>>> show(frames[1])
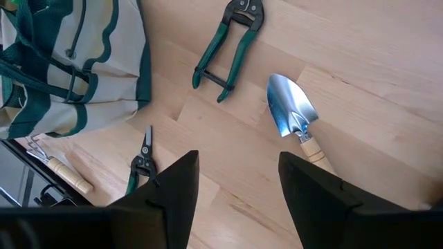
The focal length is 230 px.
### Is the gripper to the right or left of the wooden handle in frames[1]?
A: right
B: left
A

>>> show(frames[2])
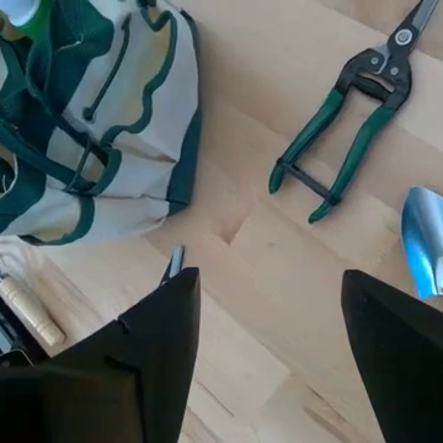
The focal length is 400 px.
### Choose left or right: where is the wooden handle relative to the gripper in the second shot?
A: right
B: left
B

